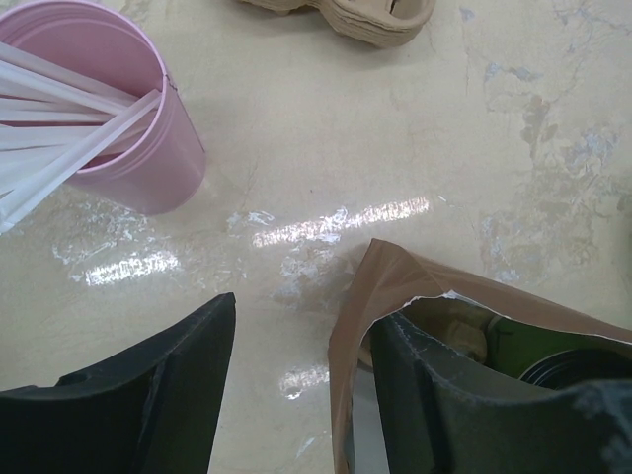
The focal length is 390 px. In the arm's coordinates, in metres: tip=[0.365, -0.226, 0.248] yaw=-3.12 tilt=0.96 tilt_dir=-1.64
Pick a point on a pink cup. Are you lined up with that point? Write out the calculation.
Pink cup: at (82, 37)
Where the gripper would land if lowered vertically: (281, 291)
Error right in the picture ≈ -0.136 m
Error up in the picture ≈ 0.168 m
Picture right, in the arm's axes = (cos(yaw), sin(yaw)) = (cos(-3.12), sin(-3.12)) = (-1.000, -0.022)
Picture up, in the arm's axes = (-sin(yaw), cos(yaw)) = (0.022, -1.000)
Move = error right × picture right + error up × picture up = -0.136 × (-1.000, -0.022) + 0.168 × (0.022, -1.000) = (0.140, -0.165) m
Target = tip + move = (0.365, -0.226) + (0.140, -0.165) = (0.505, -0.391) m
Distance to move = √(0.140² + (-0.165)²) = 0.216 m
Lined up (within 0.02 m)? 0.216 ≥ 0.02, so no
